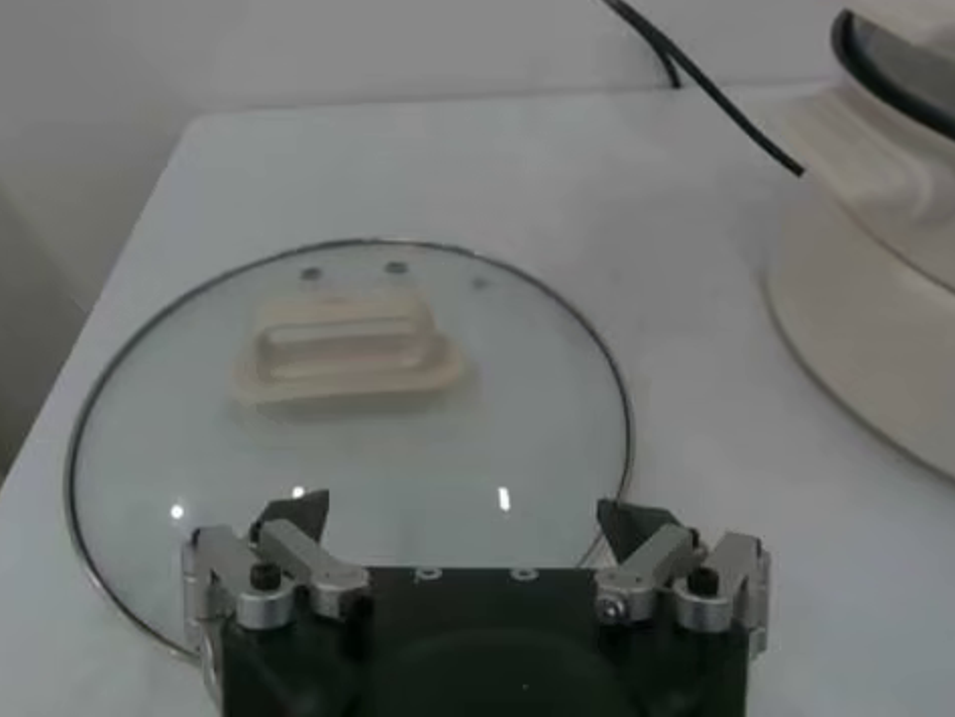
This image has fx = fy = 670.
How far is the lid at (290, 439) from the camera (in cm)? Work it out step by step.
Real size ≈ 28.5 cm
Edges: (66, 489), (616, 367)
Apparent size = sqrt((616 - 66)^2 + (489 - 367)^2) = 563 px
Distance = focal length * real size / apparent size = 670 * 28.5 / 563 = 33.9 cm
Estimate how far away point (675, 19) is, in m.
0.587
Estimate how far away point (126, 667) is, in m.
0.260
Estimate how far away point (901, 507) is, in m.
0.300
